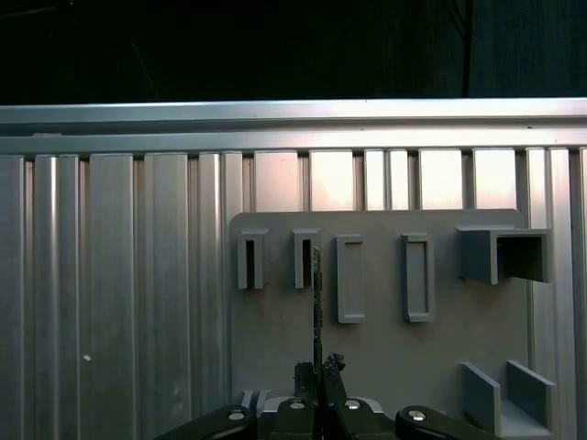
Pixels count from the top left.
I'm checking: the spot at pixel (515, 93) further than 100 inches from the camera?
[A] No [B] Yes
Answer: A
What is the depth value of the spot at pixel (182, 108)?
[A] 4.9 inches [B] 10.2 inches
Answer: B
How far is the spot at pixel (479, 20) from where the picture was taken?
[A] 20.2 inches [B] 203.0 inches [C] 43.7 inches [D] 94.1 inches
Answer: C
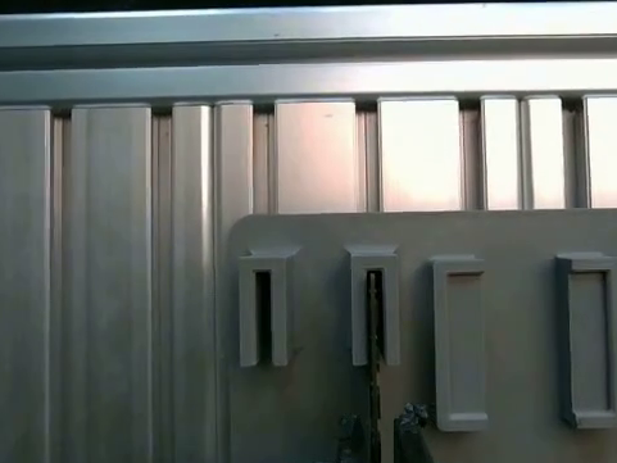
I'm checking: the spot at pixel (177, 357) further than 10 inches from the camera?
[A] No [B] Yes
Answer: A
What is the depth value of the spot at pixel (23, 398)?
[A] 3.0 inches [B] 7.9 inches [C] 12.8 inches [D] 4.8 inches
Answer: B
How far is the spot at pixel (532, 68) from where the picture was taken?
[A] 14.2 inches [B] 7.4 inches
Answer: B
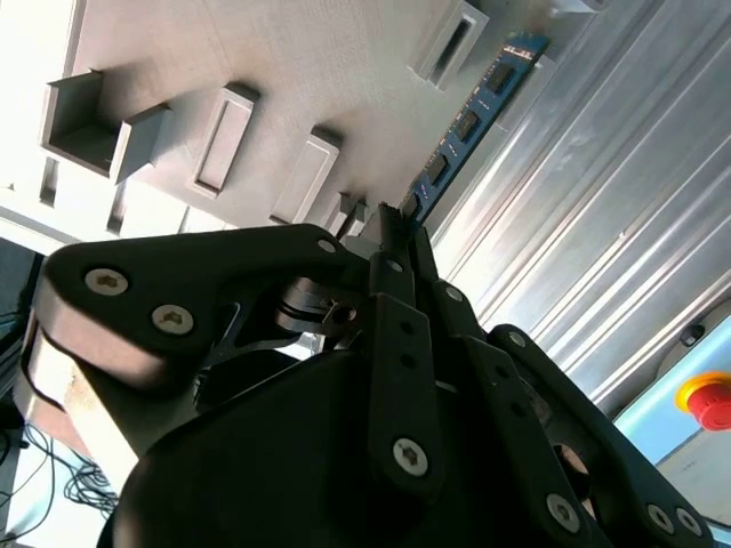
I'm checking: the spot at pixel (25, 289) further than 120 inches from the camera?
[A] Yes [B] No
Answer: B
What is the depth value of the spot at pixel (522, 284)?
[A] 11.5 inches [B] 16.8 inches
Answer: A
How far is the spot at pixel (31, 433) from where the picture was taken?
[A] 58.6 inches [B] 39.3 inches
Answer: A
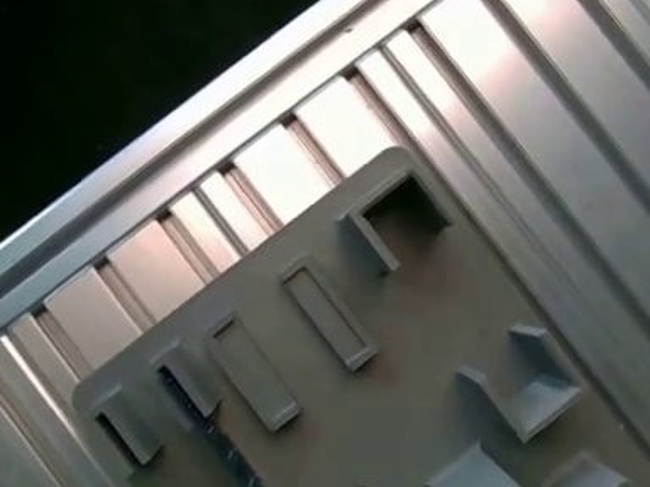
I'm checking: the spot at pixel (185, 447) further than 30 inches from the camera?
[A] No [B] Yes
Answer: A
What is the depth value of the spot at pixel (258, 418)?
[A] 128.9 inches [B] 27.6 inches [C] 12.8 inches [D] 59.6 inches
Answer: C
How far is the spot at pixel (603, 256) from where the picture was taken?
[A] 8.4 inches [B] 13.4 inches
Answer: B
